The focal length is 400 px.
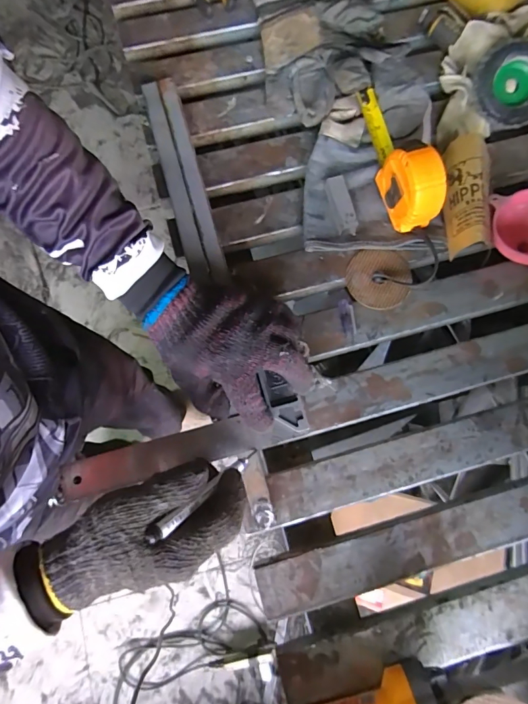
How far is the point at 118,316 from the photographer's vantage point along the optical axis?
1321mm

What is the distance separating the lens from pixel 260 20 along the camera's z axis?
52.8 centimetres

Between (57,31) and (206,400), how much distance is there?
73.47 inches

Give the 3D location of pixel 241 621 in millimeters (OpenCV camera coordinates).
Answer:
(-62, 742, 1113)

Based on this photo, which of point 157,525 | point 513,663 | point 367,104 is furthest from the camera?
point 367,104

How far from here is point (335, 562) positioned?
384 mm

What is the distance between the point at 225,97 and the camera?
1.673ft

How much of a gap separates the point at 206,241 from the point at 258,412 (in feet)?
0.65

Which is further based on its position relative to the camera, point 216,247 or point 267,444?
point 216,247

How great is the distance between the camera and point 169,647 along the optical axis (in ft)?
3.61

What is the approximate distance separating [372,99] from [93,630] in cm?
137.1

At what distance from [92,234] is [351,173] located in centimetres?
30.4

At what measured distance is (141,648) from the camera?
3.563 ft

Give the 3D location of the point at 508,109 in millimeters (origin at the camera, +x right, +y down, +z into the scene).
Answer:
(287, -286, 475)

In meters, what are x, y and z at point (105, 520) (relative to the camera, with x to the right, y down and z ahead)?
(-0.113, 0.120, 0.288)

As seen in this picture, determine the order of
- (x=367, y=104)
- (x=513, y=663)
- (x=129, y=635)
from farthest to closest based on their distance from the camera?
(x=129, y=635) > (x=367, y=104) > (x=513, y=663)

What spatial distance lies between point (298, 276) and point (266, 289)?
1.57 inches

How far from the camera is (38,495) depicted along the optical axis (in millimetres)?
465

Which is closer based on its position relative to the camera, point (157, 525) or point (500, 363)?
point (157, 525)

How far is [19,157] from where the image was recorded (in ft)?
0.96

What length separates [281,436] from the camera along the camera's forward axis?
1.284ft

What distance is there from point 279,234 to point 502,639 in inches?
18.09

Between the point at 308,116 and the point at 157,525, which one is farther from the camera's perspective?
the point at 308,116
